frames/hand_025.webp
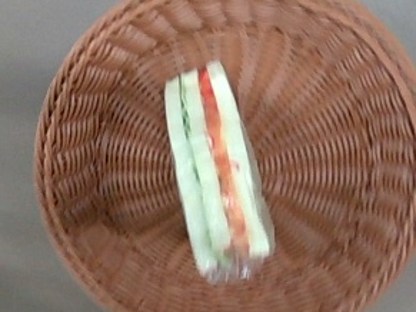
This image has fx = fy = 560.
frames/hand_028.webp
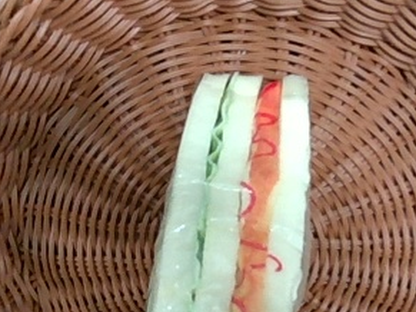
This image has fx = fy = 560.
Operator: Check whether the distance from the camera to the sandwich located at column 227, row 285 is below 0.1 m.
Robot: No.
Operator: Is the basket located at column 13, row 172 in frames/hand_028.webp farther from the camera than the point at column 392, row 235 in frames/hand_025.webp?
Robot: No.
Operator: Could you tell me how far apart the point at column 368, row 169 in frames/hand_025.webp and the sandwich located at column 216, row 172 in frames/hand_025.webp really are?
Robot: 0.143 m.
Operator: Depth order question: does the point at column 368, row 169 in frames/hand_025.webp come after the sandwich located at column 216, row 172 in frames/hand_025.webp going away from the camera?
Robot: Yes.
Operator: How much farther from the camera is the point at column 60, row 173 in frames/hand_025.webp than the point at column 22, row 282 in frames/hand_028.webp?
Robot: 0.141 m.
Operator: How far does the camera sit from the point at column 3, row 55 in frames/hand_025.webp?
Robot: 0.439 m.
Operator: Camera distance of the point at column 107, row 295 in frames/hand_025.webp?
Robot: 0.433 m.
